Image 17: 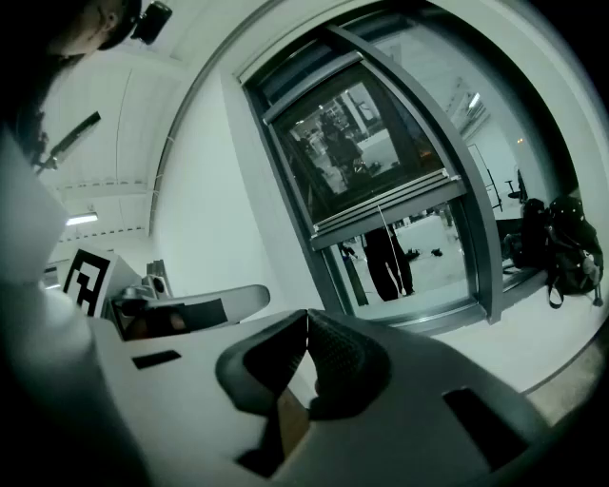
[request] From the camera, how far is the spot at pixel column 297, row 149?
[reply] 722 millimeters
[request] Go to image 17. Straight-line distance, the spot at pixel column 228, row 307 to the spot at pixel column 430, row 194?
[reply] 710 millimeters
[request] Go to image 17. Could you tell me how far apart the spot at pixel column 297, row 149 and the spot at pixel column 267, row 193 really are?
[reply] 320 millimeters
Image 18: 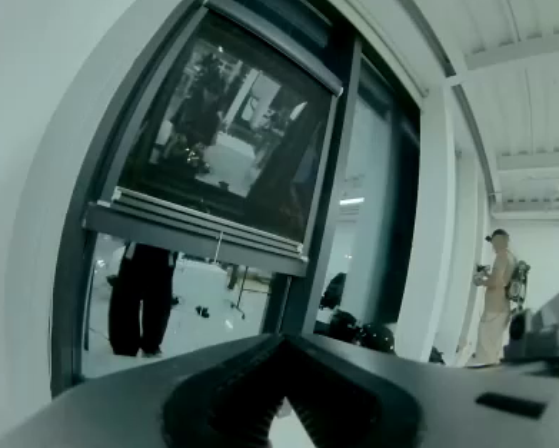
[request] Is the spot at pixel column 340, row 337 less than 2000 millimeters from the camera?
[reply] yes
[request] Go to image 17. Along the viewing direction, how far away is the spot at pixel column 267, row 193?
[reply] 650 millimeters
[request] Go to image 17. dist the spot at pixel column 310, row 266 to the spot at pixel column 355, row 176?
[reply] 482 millimeters
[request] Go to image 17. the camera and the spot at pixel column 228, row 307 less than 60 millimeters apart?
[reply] no
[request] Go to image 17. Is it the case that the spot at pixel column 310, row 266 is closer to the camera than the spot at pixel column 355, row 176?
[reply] no
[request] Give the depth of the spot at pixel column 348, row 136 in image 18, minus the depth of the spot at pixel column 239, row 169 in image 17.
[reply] 374 millimeters
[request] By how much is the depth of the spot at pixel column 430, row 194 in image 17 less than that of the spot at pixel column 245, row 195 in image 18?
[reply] 255 millimeters
